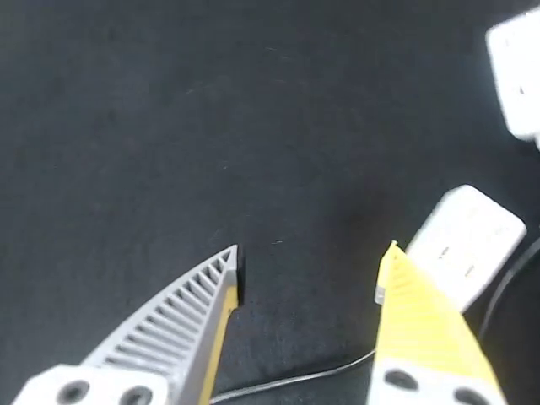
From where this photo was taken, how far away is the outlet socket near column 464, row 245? It's 16.2 cm away.
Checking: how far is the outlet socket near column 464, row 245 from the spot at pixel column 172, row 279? Roughly 13.8 cm.
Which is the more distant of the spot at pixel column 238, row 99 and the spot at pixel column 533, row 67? The spot at pixel column 238, row 99.
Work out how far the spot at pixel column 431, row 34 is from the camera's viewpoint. Close to 19.7 cm.
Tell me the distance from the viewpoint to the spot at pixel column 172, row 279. The camera is 19.8 cm from the spot at pixel column 172, row 279.
